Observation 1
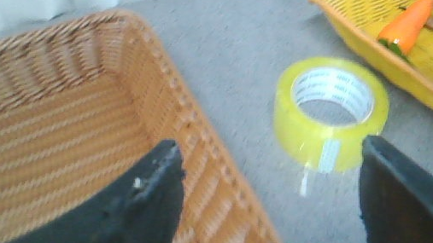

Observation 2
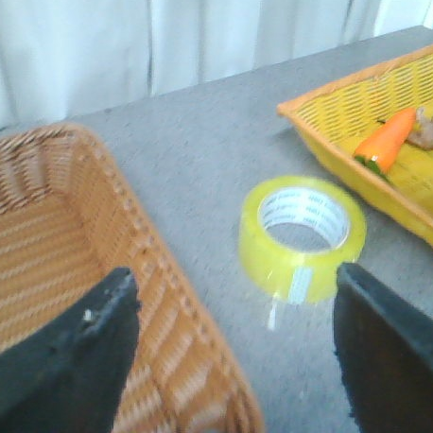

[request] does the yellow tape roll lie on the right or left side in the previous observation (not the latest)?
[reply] right
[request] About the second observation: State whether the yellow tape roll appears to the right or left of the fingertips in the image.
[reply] right
